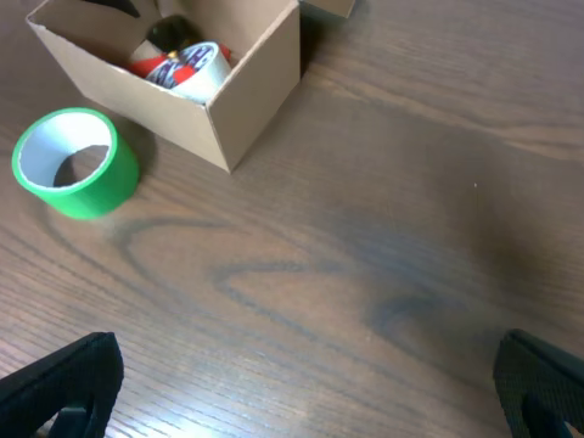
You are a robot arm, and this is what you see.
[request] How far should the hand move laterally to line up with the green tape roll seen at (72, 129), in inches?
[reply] 8.6 in left
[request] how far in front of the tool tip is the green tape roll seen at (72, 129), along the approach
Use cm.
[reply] Approximately 29.3 cm
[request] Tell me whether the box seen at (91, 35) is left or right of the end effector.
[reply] Left
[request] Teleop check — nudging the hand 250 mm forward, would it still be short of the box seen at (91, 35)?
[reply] Yep
